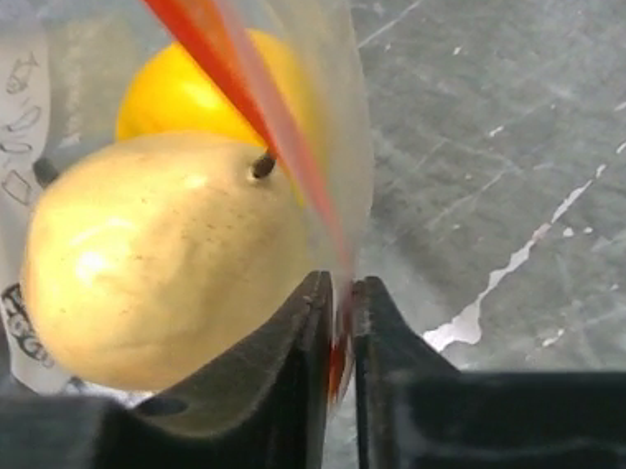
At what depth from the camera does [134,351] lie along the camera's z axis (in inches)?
6.21

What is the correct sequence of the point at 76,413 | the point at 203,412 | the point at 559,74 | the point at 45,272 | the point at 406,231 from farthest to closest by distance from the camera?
the point at 406,231 > the point at 559,74 > the point at 45,272 > the point at 203,412 > the point at 76,413

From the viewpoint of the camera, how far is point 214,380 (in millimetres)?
86

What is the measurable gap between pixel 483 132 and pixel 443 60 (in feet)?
0.145

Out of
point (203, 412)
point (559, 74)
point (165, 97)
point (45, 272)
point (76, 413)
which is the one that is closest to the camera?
point (76, 413)

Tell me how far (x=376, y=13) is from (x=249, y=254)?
0.221 metres

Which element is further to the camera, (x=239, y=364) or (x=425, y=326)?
(x=425, y=326)

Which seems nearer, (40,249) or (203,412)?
(203,412)

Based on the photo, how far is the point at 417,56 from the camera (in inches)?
12.81

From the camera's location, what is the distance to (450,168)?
12.25 inches

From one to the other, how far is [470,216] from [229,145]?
16.8 centimetres

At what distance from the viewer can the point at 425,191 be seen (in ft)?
1.039

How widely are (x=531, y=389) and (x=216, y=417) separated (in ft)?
0.143

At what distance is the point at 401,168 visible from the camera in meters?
0.325

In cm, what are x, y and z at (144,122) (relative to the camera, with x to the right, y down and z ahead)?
(-5.3, -3.6, 20.9)

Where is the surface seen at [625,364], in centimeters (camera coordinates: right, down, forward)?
(13.2, 5.5, 26.6)

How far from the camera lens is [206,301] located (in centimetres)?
15.8

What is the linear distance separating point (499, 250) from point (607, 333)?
5.9cm

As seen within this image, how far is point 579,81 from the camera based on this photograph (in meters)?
0.284

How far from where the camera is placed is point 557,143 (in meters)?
0.287

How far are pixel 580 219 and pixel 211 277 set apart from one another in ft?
0.618

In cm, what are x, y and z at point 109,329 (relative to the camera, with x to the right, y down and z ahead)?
(-4.7, 2.2, 15.6)

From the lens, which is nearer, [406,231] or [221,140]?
[221,140]
